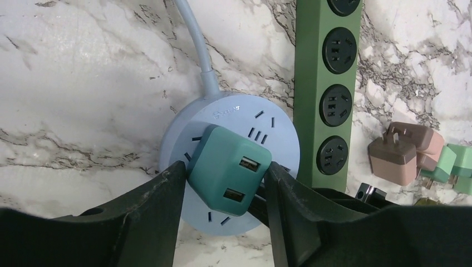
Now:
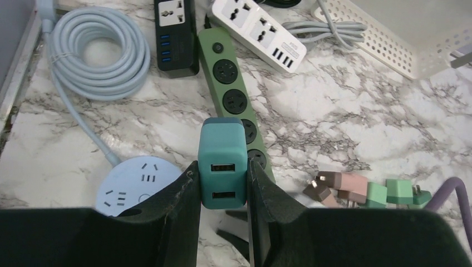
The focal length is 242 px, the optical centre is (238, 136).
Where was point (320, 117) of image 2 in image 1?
[414, 44]
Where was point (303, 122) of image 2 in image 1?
[394, 46]
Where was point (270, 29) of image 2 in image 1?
out of view
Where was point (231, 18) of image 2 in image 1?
out of view
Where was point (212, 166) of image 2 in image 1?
moved
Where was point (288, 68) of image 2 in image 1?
out of view
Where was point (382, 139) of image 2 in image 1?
[461, 93]
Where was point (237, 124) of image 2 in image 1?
moved
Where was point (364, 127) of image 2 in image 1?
[451, 71]
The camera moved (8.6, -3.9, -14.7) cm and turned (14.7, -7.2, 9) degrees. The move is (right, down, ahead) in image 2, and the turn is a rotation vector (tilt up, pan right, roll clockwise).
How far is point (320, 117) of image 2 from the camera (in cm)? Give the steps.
Same point in image 1: (414, 44)
Lens distortion: small
Without the rotation = (414, 44) rotated by (-14.7, 7.2, -9) degrees = (436, 76)
Disparity in x = 436 - 320 = 116 px
Pixels from centre = 436 - 238 = 198 px
Depth = (focal length · move right - pixels from centre · move ahead) / disparity = (242 · 8.6 - 198 · (-14.7)) / 116 = (2081.2 - (-2910.6)) / 116 = 4991.8 / 116 = 43.0 cm
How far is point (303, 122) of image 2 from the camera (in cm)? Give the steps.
Same point in image 1: (394, 46)
Lens distortion: small
Without the rotation = (394, 46) rotated by (-14.7, 7.2, -9) degrees = (415, 82)
Disparity in x = 415 - 303 = 112 px
Pixels from centre = 415 - 238 = 177 px
Depth = (focal length · move right - pixels from centre · move ahead) / disparity = (242 · 8.6 - 177 · (-14.7)) / 112 = (2081.2 - (-2601.9)) / 112 = 4683.1 / 112 = 41.8 cm
